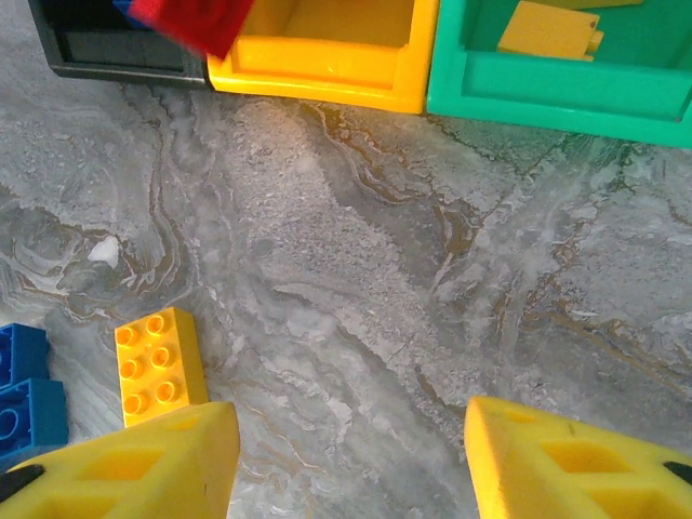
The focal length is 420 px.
If sunlight bounced off a mirror at the blue lego seen at x=32, y=406 and landed on the red lego seen at x=208, y=26, which way in the frame would the reflected light travel, left or right?
[1] left
[2] right
[2]
Would denying that the blue lego seen at x=32, y=406 is to the left of the yellow lego seen at x=159, y=362 be a mistake?
[1] yes
[2] no
[1]
Which of the red lego seen at x=208, y=26 or the yellow lego seen at x=159, y=362 leaves more empty space between itself and the bottom of the image?
[1] the red lego
[2] the yellow lego
[1]
Using the usual image convention with the origin at the top-left corner, which has a greater row index: the red lego seen at x=208, y=26 or the yellow lego seen at x=159, y=362?
[1] the red lego
[2] the yellow lego
[2]
Which answer, left or right, is the mistaken side of the gripper where the red lego seen at x=208, y=26 sits in the camera view?
[1] right
[2] left
[1]
